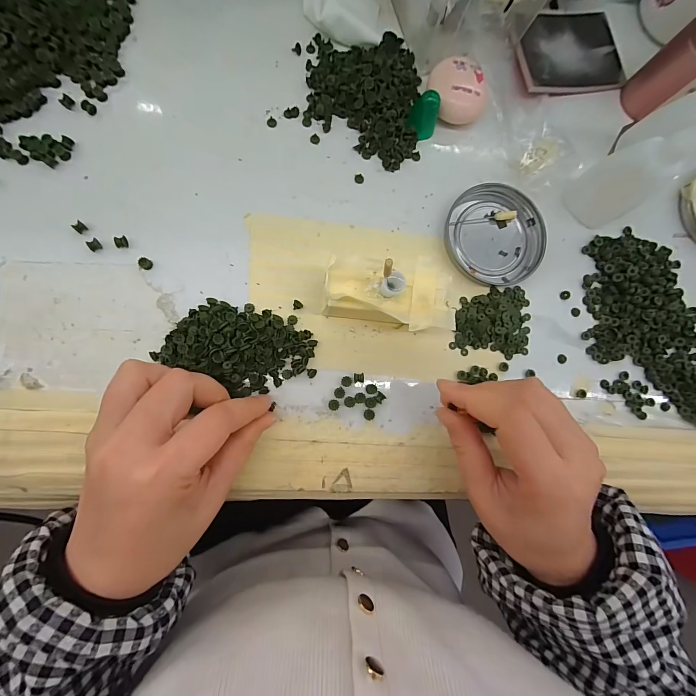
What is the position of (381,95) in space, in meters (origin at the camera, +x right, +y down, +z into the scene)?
(0.025, -0.191, 0.258)

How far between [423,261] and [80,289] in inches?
9.16

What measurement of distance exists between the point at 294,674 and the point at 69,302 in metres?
0.258

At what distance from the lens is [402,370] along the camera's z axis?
0.252m

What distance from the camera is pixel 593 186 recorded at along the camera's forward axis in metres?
0.268

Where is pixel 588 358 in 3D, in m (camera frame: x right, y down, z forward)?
(0.190, 0.008, 0.274)

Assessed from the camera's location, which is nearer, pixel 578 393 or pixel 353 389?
pixel 353 389

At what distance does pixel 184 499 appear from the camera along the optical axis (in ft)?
0.537

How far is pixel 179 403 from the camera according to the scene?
0.170 metres

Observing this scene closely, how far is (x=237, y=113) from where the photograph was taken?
254 millimetres

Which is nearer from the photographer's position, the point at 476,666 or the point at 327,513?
the point at 476,666

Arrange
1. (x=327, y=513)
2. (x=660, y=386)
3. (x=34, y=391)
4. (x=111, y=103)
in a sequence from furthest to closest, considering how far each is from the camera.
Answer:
(x=327, y=513) > (x=660, y=386) > (x=111, y=103) > (x=34, y=391)

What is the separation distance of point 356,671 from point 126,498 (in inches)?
5.52

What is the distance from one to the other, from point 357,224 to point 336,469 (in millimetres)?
182

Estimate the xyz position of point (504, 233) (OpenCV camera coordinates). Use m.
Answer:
(0.125, -0.092, 0.275)

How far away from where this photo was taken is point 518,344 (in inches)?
10.36

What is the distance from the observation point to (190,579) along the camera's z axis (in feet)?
0.669

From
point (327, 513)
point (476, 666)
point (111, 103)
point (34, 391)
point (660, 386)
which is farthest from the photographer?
point (327, 513)

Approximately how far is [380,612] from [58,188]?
0.348 meters

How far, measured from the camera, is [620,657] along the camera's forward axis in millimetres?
201

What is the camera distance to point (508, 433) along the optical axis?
17.2 cm

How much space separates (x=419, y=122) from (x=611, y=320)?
0.216 m

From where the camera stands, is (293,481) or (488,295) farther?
(488,295)
